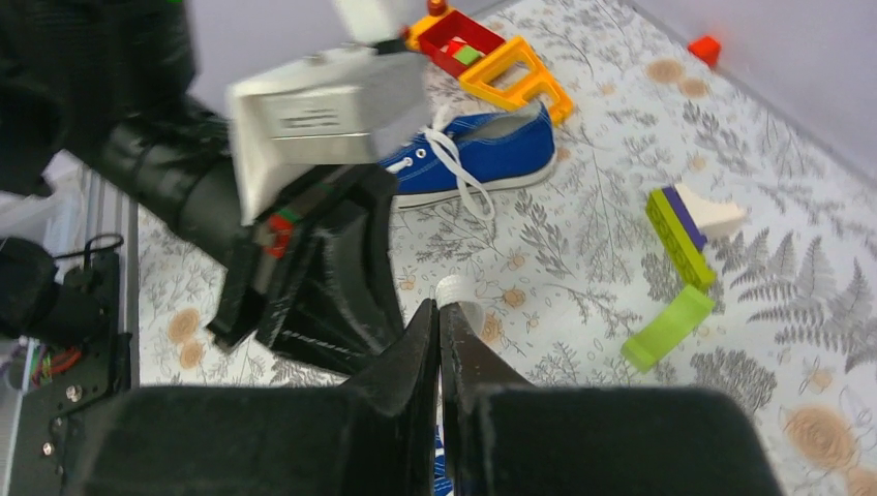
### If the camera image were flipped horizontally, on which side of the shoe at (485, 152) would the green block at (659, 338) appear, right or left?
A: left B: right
A

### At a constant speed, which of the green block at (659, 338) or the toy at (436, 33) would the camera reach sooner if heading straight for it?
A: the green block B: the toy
A

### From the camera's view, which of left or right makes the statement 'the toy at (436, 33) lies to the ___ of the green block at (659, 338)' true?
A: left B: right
A

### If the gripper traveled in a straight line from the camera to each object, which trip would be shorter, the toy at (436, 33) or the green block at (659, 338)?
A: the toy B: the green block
B

